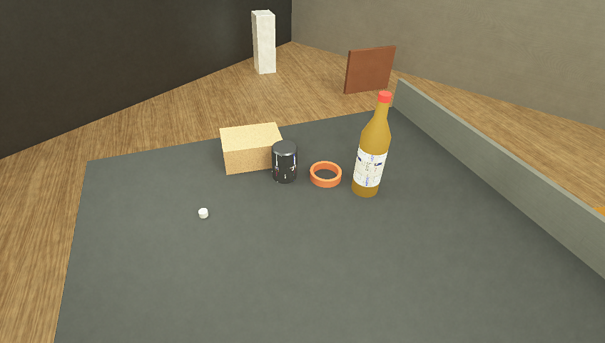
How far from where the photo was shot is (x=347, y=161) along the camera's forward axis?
1.023 metres

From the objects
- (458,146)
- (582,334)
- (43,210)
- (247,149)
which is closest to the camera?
(582,334)

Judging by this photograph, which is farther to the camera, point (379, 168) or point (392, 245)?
point (379, 168)

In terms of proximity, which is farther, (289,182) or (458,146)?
(458,146)

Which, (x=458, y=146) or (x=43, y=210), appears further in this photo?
(x=43, y=210)

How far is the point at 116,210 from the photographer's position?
83.0 centimetres

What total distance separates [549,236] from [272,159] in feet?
2.463

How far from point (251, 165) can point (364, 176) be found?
336mm

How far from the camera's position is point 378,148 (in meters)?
0.791

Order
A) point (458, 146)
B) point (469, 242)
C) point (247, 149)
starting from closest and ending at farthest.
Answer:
point (469, 242), point (247, 149), point (458, 146)

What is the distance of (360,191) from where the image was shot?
0.893 m

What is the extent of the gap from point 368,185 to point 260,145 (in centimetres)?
32.9

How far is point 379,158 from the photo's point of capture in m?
0.813

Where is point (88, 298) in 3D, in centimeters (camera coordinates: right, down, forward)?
(-43.7, 25.8, 64.7)

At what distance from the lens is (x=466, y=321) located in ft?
2.093

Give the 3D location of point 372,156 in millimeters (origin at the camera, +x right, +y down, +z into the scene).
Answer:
(177, -39, 807)

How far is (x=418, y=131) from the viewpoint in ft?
3.872

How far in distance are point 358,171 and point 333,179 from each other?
8.9 centimetres

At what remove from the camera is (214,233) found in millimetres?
784

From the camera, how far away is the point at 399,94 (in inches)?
49.96

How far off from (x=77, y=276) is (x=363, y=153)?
0.710m

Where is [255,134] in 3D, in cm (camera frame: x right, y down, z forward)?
(-14.3, -11.2, 96.8)

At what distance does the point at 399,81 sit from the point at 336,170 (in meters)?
0.528
